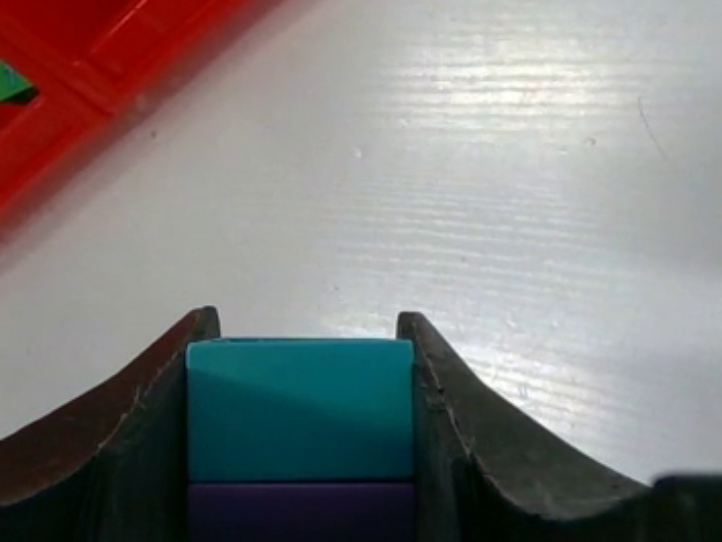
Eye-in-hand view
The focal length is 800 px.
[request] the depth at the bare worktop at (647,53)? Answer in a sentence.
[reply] It's 10.1 in away.
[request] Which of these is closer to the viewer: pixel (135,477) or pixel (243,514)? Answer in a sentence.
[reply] The closer one is pixel (135,477).
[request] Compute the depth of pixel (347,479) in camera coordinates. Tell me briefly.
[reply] Approximately 4.5 in.
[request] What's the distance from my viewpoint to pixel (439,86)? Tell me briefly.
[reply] 11.5 in from the camera.
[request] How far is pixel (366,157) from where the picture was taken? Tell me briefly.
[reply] Approximately 12.1 in.
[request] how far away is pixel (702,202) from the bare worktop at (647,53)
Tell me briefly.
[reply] ~2.0 in
